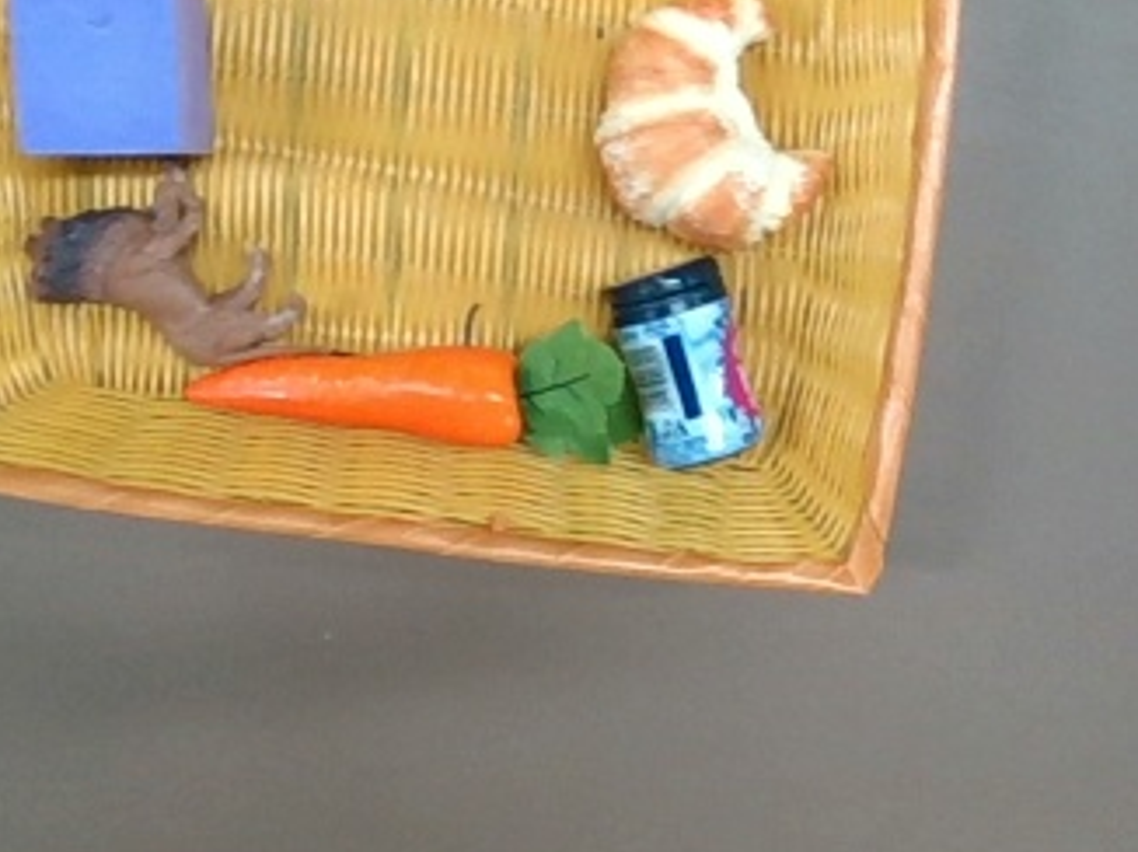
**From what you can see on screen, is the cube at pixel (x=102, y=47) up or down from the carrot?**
up

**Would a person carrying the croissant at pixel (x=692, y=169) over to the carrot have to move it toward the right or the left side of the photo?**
left

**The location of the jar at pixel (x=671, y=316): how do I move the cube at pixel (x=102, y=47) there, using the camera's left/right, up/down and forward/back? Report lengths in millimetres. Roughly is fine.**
right: 210, down: 94, forward: 37

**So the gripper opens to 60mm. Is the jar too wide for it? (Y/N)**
N.

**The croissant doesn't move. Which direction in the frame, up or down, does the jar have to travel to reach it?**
up

